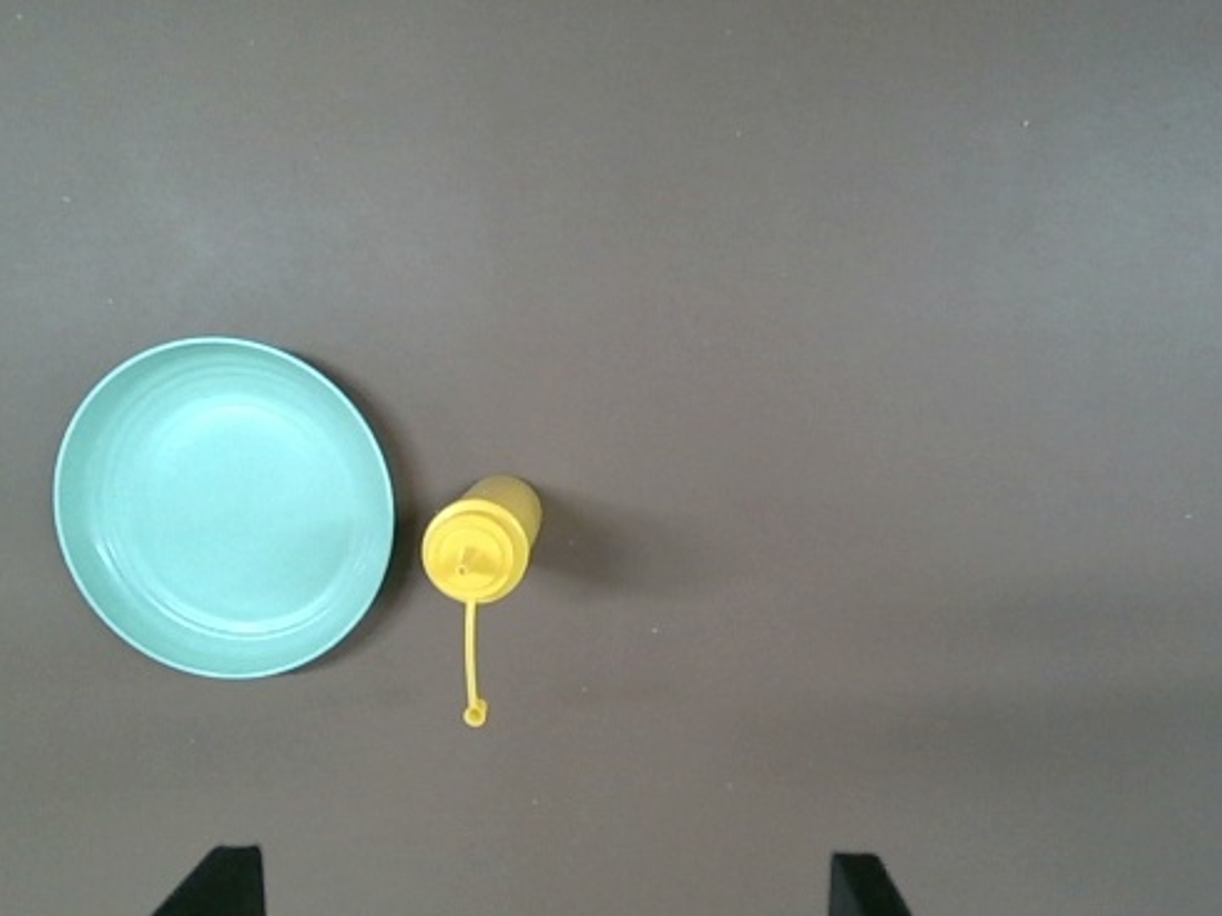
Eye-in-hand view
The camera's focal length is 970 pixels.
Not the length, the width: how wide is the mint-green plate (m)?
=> 0.197
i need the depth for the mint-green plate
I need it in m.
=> 0.569
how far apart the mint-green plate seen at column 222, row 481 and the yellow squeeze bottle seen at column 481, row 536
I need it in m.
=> 0.231
